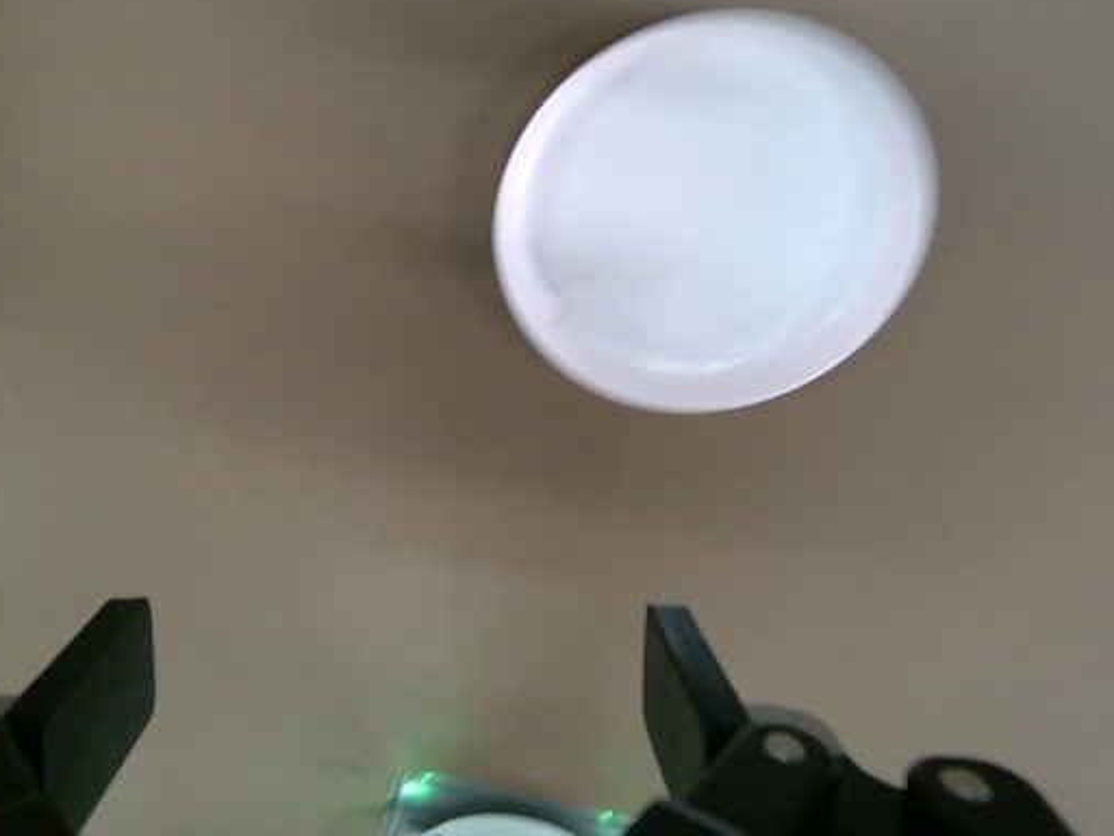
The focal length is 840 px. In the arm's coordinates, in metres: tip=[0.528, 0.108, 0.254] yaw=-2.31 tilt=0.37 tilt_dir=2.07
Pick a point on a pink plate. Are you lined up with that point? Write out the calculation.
Pink plate: at (717, 209)
Where the gripper would land: (497, 213)
Offset right in the picture ~ 0.100 m
Offset up in the picture ~ -0.002 m
Picture right, in the arm's axes = (cos(yaw), sin(yaw)) = (cos(-2.31), sin(-2.31)) = (-0.674, -0.739)
Picture up, in the arm's axes = (-sin(yaw), cos(yaw)) = (0.739, -0.674)
Move = offset right * picture right + offset up * picture up = 0.100 * (-0.674, -0.739) + (-0.002) * (0.739, -0.674) = (-0.069, -0.073) m
New position = tip + move = (0.528, 0.108) + (-0.069, -0.073) = (0.459, 0.035) m
Length of the move = sqrt((-0.069)**2 + (-0.073)**2) = 0.100 m
Lined up (within 0.02 m)? 0.100 >= 0.02, so no
